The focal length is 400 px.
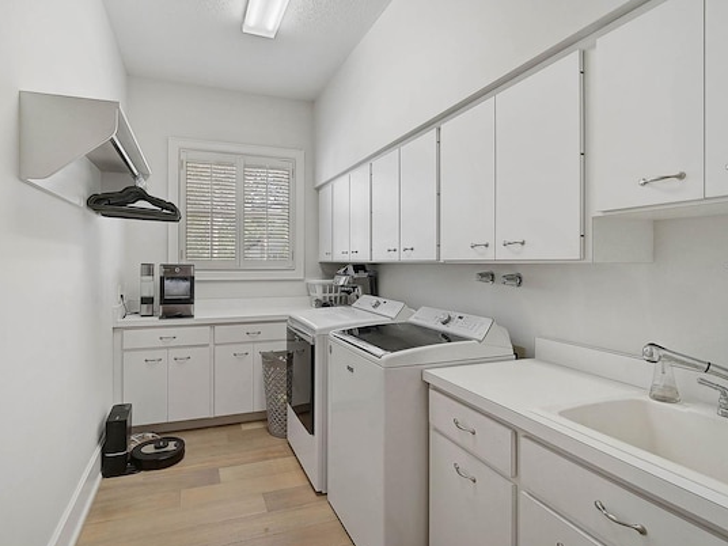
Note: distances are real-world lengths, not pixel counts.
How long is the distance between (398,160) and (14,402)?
2.09m

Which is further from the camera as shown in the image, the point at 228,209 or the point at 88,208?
the point at 228,209

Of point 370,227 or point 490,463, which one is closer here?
point 490,463

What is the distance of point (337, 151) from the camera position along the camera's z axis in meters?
3.36

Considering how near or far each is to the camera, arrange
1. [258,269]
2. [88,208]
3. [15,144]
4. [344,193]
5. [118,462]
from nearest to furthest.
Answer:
1. [15,144]
2. [88,208]
3. [118,462]
4. [344,193]
5. [258,269]

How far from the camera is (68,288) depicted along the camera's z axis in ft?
5.75

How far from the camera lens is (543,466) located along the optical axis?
1.15 m

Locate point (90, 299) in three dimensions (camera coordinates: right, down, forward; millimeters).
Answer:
(-1561, 150, 2160)

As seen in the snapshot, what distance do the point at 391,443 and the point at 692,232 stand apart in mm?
1281

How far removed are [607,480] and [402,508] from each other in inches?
35.7

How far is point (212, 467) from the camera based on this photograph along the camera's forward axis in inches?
101

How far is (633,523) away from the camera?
0.93 m

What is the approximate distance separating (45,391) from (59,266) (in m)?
0.51

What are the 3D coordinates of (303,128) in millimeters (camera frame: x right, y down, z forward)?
(-637, -1504, 4060)

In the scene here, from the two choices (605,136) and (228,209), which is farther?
(228,209)

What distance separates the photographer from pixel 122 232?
3.21 metres

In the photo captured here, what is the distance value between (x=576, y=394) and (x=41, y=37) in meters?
2.32

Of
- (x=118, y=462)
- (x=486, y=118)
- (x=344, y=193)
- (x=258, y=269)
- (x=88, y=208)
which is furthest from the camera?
(x=258, y=269)

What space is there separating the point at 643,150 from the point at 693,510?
88 centimetres

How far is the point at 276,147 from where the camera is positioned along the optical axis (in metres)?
3.94

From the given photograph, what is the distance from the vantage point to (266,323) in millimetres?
3310

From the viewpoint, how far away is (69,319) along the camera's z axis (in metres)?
1.79

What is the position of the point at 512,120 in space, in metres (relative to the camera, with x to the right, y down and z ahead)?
(0.57, -0.60, 1.58)
